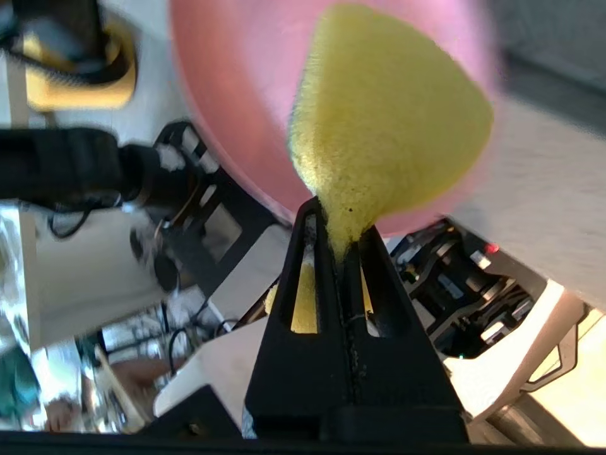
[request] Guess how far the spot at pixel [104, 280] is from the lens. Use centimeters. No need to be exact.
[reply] Approximately 156 centimeters.
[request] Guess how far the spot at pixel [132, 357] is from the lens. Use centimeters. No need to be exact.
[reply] Approximately 201 centimeters.
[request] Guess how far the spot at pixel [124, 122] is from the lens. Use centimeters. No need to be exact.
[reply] Approximately 213 centimeters.
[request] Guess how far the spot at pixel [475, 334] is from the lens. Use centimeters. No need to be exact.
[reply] Approximately 105 centimeters.
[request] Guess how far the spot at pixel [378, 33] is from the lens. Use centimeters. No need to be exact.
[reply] Approximately 10 centimeters.
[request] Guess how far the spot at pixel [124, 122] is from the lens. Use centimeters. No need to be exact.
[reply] Approximately 213 centimeters.
